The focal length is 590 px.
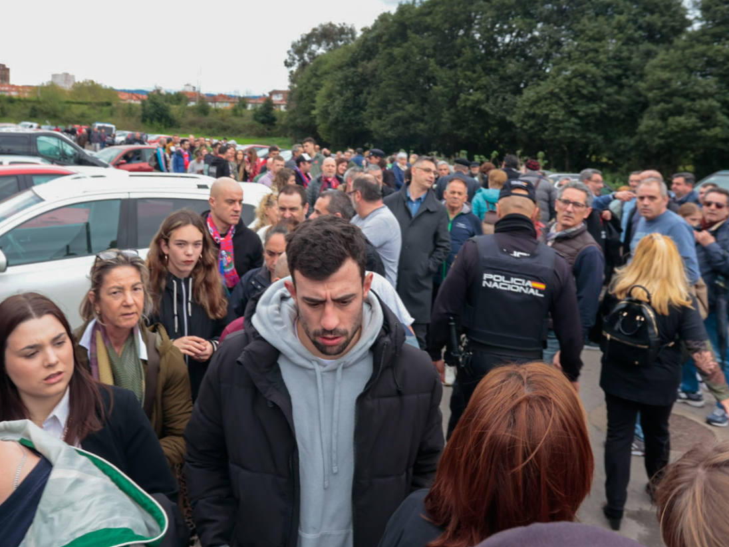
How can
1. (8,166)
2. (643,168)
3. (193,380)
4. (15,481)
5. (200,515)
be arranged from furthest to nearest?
1. (643,168)
2. (8,166)
3. (193,380)
4. (200,515)
5. (15,481)

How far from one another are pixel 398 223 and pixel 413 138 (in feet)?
138

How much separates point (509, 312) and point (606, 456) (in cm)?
128

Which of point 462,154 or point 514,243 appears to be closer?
point 514,243

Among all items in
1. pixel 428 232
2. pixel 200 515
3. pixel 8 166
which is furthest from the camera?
pixel 8 166

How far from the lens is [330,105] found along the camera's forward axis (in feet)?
182

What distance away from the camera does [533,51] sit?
3596cm

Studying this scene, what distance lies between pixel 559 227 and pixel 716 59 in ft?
77.5

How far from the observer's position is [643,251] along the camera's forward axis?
3930 millimetres

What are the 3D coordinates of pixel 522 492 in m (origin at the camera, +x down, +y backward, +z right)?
(0.57, -1.54, 0.41)

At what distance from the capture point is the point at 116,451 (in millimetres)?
2311

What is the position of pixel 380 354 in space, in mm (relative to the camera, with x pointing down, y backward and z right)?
(297, -2187, 58)

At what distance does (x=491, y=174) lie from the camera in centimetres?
859

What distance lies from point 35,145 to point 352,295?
575 inches

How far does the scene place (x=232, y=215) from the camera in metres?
4.87

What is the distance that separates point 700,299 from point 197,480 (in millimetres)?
4594

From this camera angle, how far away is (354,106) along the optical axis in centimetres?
5333

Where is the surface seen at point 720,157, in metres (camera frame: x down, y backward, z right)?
(-4.88, -24.60, 14.93)

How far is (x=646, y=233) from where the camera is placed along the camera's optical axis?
535 cm

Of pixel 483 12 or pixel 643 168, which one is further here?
pixel 483 12

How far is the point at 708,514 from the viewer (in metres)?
1.28

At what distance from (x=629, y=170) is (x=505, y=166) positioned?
23.4 meters

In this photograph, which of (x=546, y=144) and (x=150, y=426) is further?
(x=546, y=144)
